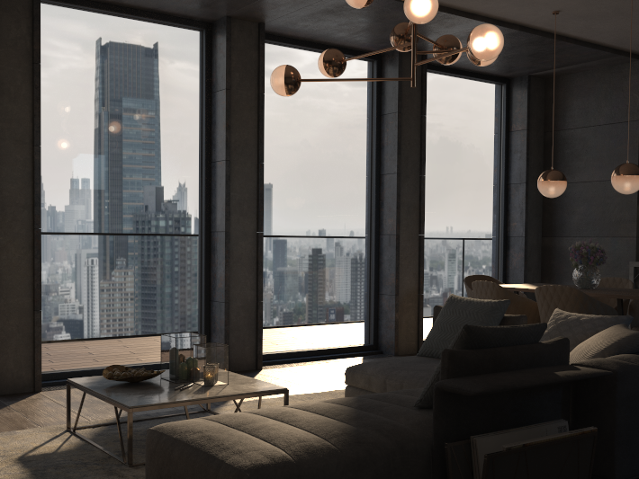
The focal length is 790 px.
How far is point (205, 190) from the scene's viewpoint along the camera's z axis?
22.6 feet

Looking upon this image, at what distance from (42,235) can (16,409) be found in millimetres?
1476

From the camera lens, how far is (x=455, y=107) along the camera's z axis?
8713 millimetres

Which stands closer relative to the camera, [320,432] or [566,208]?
[320,432]

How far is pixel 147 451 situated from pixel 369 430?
943 mm

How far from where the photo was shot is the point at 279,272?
7.38m

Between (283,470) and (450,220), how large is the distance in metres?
6.17

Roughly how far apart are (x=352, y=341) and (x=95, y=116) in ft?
10.8

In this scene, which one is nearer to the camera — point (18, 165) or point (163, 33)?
point (18, 165)

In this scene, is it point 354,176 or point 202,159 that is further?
point 354,176

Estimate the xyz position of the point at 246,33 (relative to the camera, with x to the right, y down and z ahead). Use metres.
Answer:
(-0.63, -1.76, 6.85)

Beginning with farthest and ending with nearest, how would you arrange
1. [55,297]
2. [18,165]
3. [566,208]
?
1. [566,208]
2. [55,297]
3. [18,165]

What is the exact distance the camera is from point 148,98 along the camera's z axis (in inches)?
260

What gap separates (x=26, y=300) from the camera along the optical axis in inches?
227

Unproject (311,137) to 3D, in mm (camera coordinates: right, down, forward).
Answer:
(-73, -971, 7590)

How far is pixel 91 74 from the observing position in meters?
6.33

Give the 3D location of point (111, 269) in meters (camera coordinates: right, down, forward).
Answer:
(-1.69, 0.24, 6.43)

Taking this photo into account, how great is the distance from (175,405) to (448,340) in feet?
6.17

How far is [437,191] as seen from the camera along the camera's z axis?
8.56 m

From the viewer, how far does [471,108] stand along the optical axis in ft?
29.0

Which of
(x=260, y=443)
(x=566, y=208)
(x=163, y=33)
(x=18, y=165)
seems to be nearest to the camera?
(x=260, y=443)

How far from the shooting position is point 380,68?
26.3 feet

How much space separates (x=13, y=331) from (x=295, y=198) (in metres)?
2.86
